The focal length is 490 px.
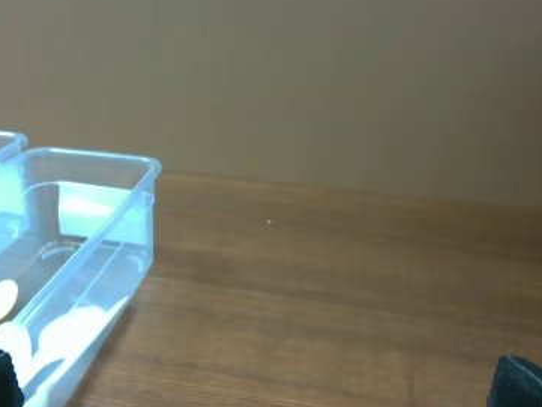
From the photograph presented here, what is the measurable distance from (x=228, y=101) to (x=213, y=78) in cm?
3.3

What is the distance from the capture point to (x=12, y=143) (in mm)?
447

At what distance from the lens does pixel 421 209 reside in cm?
59.8

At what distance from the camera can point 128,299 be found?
408 millimetres

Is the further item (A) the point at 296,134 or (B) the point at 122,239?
(A) the point at 296,134

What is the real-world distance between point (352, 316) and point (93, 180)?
0.261 meters

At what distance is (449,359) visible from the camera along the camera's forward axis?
1.224 feet

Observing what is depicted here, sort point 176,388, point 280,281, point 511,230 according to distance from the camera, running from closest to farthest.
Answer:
point 176,388 → point 280,281 → point 511,230

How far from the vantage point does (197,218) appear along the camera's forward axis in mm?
545

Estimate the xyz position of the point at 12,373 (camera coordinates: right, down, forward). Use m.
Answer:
(-0.050, 0.033, 0.092)

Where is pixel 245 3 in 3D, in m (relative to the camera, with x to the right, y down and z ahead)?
(-0.029, -0.225, 0.544)

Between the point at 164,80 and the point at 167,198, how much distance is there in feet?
0.485

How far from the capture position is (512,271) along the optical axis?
48.9 centimetres

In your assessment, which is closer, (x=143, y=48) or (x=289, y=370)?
(x=289, y=370)

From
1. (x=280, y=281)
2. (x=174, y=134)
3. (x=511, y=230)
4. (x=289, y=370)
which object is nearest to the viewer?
(x=289, y=370)

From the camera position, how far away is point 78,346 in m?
0.347

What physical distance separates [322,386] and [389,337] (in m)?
0.080

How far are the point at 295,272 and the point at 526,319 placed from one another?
0.202m

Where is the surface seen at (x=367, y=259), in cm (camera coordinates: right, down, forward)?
(9.6, 5.6, 49.2)

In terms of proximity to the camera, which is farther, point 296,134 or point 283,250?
point 296,134

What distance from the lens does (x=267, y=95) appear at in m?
0.590

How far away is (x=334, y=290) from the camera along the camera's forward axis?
44.2cm

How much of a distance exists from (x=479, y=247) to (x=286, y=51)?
0.304m
